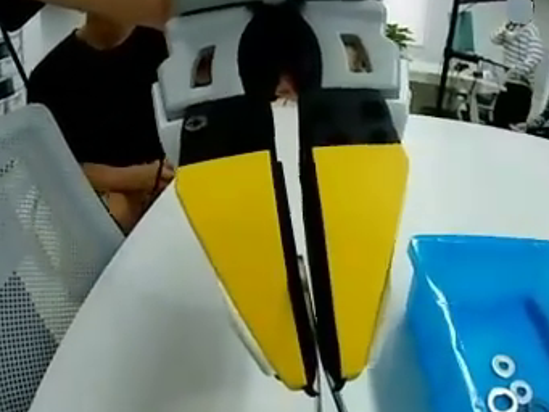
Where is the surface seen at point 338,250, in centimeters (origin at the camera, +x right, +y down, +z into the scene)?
(1.2, 0.8, 6.1)

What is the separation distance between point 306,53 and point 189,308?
171mm

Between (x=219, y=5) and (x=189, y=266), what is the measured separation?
188 mm

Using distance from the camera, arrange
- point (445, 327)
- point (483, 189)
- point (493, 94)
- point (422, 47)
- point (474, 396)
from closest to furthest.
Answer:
point (474, 396) → point (445, 327) → point (483, 189) → point (493, 94) → point (422, 47)

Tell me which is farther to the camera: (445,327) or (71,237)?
(71,237)

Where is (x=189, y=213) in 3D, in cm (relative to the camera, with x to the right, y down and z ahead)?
(-1.7, 0.1, 6.6)

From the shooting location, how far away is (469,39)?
1.447 m

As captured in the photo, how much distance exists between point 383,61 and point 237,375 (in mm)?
160

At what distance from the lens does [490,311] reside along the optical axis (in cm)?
18.5

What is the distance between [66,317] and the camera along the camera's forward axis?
269 millimetres

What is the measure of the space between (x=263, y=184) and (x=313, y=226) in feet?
0.043

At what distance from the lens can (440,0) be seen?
3.368 m

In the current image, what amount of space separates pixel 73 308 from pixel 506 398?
34.6 centimetres

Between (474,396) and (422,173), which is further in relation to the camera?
(422,173)

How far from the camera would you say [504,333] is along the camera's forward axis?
6.57 inches

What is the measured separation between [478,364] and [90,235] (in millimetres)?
317

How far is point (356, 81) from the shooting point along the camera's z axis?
0.282ft

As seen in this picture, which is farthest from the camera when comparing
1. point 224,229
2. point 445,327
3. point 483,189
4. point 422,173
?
point 422,173

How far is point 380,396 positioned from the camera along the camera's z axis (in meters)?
0.146

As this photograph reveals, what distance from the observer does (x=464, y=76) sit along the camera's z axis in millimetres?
1823

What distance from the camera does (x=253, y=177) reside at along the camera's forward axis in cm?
6.8

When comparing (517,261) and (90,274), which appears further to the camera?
(90,274)

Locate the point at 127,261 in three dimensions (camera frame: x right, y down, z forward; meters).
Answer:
(-0.123, 0.040, 0.262)
